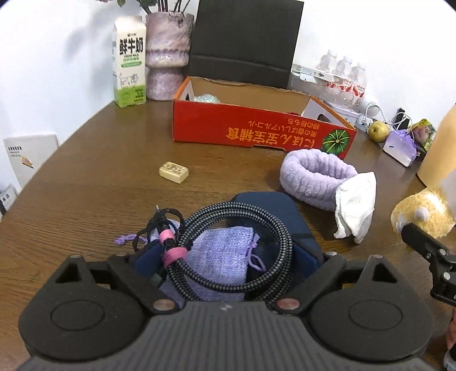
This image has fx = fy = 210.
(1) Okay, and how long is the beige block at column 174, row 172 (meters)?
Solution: Estimated 0.036m.
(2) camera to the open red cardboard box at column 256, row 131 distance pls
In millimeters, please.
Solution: 326mm from the camera.
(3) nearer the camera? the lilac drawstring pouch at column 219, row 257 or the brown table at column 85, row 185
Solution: The nearer one is the lilac drawstring pouch.
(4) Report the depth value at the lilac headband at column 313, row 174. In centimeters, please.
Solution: Roughly 22.0cm.
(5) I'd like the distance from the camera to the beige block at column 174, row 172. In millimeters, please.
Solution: Around 253mm.
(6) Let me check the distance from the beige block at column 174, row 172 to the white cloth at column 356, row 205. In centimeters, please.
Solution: I'd say 21.3cm.
